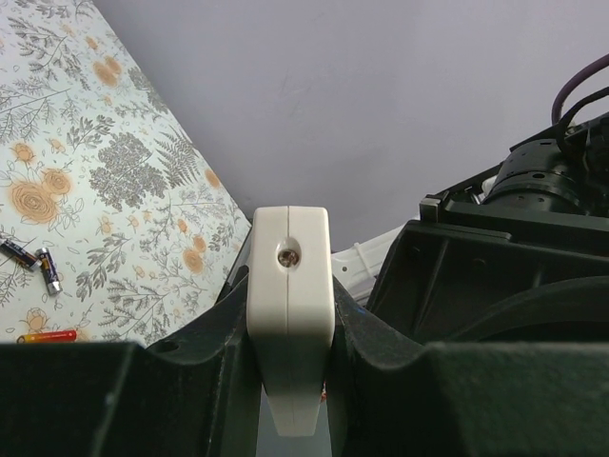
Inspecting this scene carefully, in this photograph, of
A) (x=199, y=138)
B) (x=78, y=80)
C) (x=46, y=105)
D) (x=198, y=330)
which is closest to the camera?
(x=198, y=330)

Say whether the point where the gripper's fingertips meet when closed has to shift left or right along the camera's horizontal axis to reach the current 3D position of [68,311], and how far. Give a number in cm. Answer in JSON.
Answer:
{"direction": "left", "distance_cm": 20.6}

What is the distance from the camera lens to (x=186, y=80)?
0.692 m

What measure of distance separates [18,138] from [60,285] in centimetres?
16.0

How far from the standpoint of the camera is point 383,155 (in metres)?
0.725

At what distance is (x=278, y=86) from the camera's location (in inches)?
26.93

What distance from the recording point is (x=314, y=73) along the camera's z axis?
2.194ft

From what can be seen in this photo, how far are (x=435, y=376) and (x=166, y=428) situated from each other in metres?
0.033

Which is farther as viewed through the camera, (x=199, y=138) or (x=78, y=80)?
(x=199, y=138)

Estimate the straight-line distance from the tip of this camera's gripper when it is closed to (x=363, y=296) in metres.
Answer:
0.376

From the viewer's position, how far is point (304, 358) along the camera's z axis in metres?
0.089

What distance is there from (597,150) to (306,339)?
0.660 feet

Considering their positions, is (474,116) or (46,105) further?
(474,116)

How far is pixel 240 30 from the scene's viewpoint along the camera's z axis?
648 millimetres

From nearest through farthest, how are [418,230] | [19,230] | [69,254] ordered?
[418,230], [19,230], [69,254]

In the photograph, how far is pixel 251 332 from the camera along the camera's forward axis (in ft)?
0.260

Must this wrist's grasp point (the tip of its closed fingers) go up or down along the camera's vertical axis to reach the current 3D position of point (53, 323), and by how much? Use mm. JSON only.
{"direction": "down", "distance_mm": 61}

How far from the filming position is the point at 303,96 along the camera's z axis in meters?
0.688

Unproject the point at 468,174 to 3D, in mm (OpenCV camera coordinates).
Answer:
(336, -112, 727)

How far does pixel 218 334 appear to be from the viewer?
82 mm

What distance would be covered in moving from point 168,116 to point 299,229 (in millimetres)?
645

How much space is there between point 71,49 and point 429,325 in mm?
580

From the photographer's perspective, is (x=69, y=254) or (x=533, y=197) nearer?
(x=533, y=197)

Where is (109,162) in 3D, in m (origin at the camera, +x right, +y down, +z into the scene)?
(-0.238, -0.089, 0.472)

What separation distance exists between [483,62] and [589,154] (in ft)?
1.723

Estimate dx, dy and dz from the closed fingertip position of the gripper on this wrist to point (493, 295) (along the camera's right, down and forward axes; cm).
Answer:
(8.5, 0.9, 0.8)

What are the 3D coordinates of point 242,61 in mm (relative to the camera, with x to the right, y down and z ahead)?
(-99, -308, 670)
